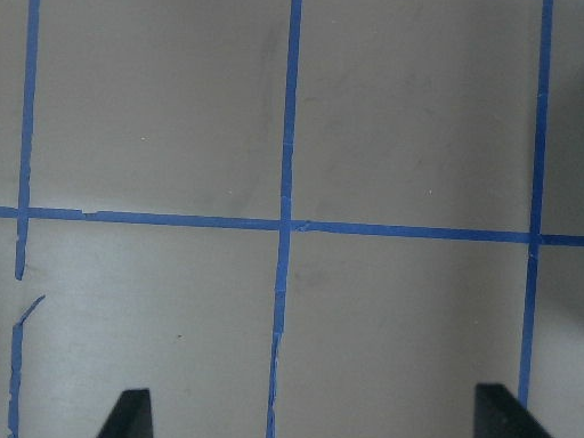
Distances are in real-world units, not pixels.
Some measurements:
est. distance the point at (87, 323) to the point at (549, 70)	19.7 in
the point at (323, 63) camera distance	19.4 in
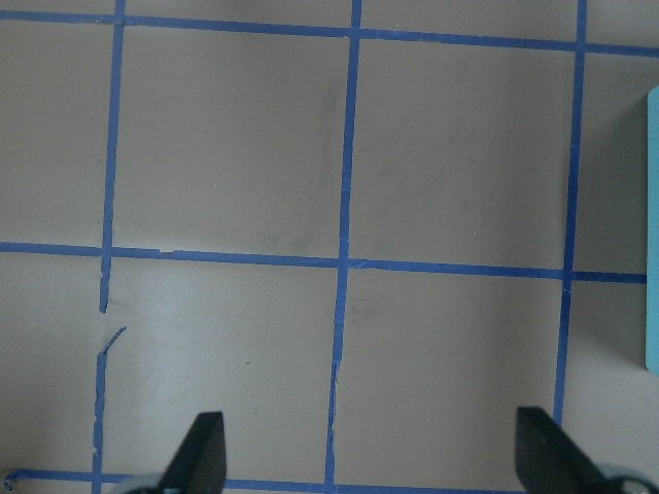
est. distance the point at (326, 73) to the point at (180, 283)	10.5 in
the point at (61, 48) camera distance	19.3 in
